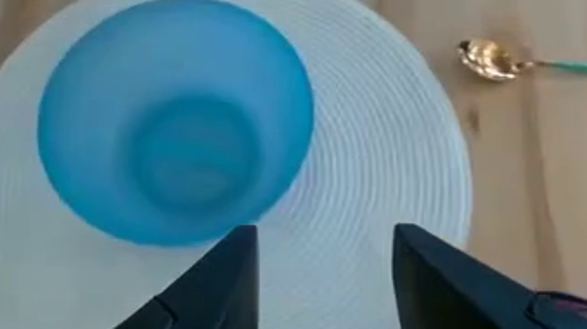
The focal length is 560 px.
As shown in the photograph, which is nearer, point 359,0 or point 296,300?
point 296,300

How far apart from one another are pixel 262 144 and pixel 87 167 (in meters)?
0.120

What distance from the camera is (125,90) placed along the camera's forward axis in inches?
15.69

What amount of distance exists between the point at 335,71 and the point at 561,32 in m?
0.186

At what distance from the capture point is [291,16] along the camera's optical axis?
454 millimetres

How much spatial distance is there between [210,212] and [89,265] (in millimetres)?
88

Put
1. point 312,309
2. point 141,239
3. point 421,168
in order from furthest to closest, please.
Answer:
point 421,168 > point 312,309 > point 141,239

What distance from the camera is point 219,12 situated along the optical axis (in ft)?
1.250

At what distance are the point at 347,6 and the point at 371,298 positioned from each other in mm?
233

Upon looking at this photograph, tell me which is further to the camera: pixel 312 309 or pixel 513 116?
pixel 513 116

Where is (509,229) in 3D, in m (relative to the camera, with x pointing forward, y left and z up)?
(0.387, -0.147, -0.044)

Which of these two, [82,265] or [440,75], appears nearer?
[82,265]

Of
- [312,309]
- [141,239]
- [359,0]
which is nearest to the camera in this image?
[141,239]

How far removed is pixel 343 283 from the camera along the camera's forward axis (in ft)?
1.220

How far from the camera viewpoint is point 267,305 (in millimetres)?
367

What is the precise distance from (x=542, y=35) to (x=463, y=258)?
16.30 inches

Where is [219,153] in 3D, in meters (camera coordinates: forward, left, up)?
(0.407, 0.054, 0.008)

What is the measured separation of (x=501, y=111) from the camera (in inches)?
16.62

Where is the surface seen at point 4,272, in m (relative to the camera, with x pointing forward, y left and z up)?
(0.374, 0.194, -0.072)

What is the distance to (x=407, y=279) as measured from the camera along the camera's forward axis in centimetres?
9.8

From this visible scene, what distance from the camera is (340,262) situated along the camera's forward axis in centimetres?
37.7

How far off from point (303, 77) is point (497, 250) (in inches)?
6.87

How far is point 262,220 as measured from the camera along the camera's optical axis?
1.274ft
